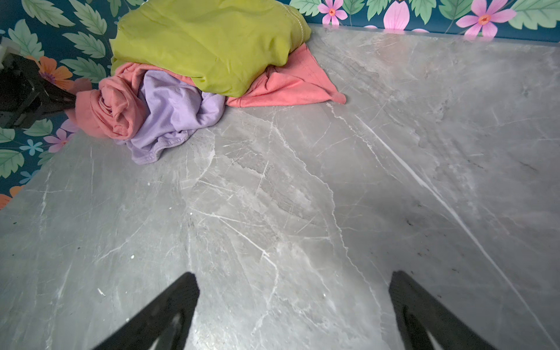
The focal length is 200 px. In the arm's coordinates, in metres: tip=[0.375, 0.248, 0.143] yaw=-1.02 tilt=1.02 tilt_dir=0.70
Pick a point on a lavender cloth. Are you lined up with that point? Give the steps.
Lavender cloth: at (185, 110)
Spot straight below the gripper: (321, 286)
Gap right in the picture ≈ -0.188 m
Gap up in the picture ≈ 0.229 m
Picture right, in the arm's axes = (cos(yaw), sin(yaw)) = (cos(-1.02), sin(-1.02)) = (0.523, -0.852)
Picture up, in the arm's axes = (-sin(yaw), cos(yaw)) = (0.852, 0.523)
Move = gap right * picture right + gap up * picture up = -0.188 * (0.523, -0.852) + 0.229 * (0.852, 0.523) = (0.097, 0.280) m
Target = tip + move = (0.375, 0.248) + (0.097, 0.280) = (0.472, 0.528) m
Length of the move = sqrt(0.097^2 + 0.280^2) = 0.296 m
Lined up (within 0.02 m)? 0.296 >= 0.02, so no
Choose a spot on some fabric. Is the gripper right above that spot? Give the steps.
Fabric: at (216, 41)
Spot straight below the gripper: (321, 286)
Gap right in the picture ≈ -0.117 m
Gap up in the picture ≈ 0.295 m
Picture right, in the arm's axes = (cos(yaw), sin(yaw)) = (cos(-1.02), sin(-1.02)) = (0.523, -0.852)
Picture up, in the arm's axes = (-sin(yaw), cos(yaw)) = (0.852, 0.523)
Move = gap right * picture right + gap up * picture up = -0.117 * (0.523, -0.852) + 0.295 * (0.852, 0.523) = (0.190, 0.254) m
Target = tip + move = (0.375, 0.248) + (0.190, 0.254) = (0.565, 0.502) m
Length of the move = sqrt(0.190^2 + 0.254^2) = 0.317 m
Lined up (within 0.02 m)? 0.317 >= 0.02, so no
